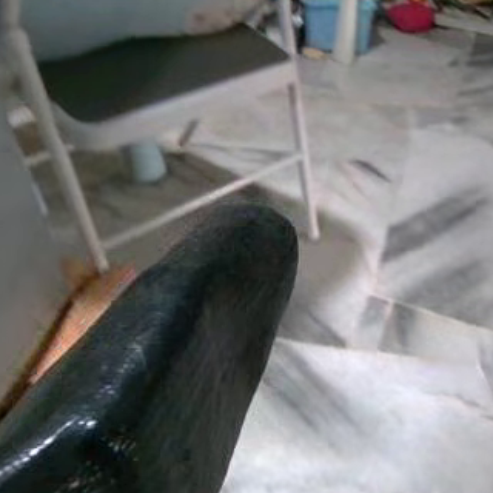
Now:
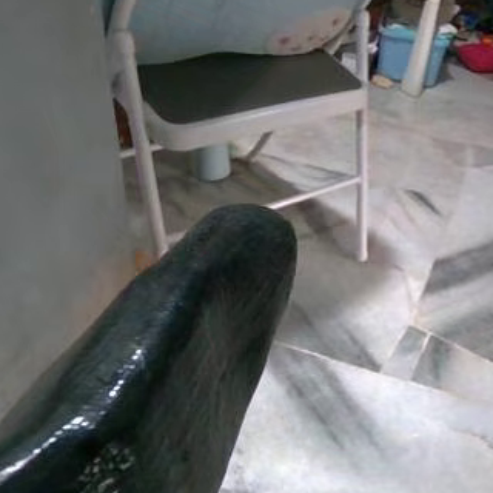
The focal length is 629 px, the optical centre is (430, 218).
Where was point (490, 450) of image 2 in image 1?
[467, 408]
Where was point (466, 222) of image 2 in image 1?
[416, 185]
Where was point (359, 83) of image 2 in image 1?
[287, 56]
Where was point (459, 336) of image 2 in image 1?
[423, 299]
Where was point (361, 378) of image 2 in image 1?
[327, 356]
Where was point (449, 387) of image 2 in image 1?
[418, 352]
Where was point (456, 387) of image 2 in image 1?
[425, 351]
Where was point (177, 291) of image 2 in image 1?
on the gripper
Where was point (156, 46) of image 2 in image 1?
[56, 40]
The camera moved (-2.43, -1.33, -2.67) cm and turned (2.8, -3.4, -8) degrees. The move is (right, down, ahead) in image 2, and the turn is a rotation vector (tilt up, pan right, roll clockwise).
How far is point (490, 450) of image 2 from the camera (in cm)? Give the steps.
Same point in image 1: (467, 408)
Lens distortion: small
With the camera's turn undone = (467, 408) rotated by (-2.8, 3.4, 8) degrees = (476, 449)
Parallax in x = 476 - 490 = -14 px
Pixels from centre = 476 - 430 = 46 px
Depth = (focal length * move right - pixels from centre * move ahead) / parallax = (629 * (-2.43) - 46 * (-2.67)) / (-14) = (-1528.47 - (-122.82)) / (-14) = -1405.65 / (-14) = 100.4 cm
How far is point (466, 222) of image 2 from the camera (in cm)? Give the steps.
Same point in image 1: (416, 185)
Lens distortion: small
With the camera's turn undone = (416, 185) rotated by (-2.8, 3.4, 8) degrees = (456, 217)
Parallax in x = 456 - 466 = -10 px
Pixels from centre = 456 - 430 = 26 px
Depth = (focal length * move right - pixels from centre * move ahead) / parallax = (629 * (-2.43) - 26 * (-2.67)) / (-10) = (-1528.47 - (-69.42)) / (-10) = -1459.05 / (-10) = 145.9 cm
